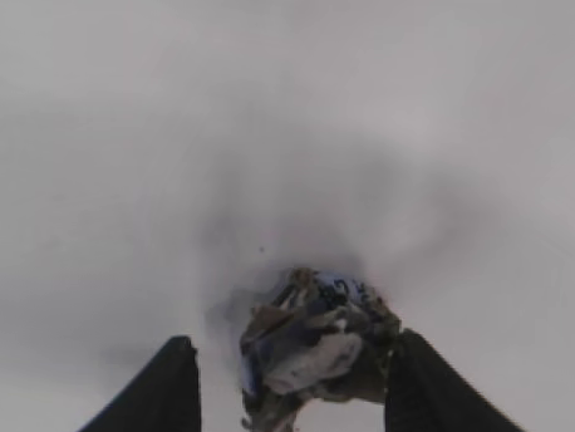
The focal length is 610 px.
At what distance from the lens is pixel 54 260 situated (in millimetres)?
124

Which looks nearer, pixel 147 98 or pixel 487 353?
pixel 147 98

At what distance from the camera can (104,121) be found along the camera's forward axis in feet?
0.38

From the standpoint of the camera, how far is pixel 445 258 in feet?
0.43

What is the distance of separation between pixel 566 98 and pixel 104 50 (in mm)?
88

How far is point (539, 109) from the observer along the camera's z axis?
0.12m

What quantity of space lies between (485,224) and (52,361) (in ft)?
0.31

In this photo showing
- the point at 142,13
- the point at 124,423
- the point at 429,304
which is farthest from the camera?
the point at 429,304

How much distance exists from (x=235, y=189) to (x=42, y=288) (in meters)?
0.04

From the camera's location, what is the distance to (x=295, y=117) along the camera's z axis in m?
0.12

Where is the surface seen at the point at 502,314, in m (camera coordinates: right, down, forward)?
(0.048, 0.022, 0.136)

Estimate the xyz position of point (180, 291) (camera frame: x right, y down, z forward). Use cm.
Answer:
(-2.2, 1.6, 12.8)

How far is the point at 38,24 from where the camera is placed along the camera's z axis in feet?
0.36

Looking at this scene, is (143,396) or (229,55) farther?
(229,55)

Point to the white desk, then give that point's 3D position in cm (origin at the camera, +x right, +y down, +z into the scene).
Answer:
(82, 136), at (-3.8, -1.5, 11.6)

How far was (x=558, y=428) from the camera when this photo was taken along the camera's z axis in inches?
5.83

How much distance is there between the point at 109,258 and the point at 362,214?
0.05m

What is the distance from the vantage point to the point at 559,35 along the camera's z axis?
0.383 feet
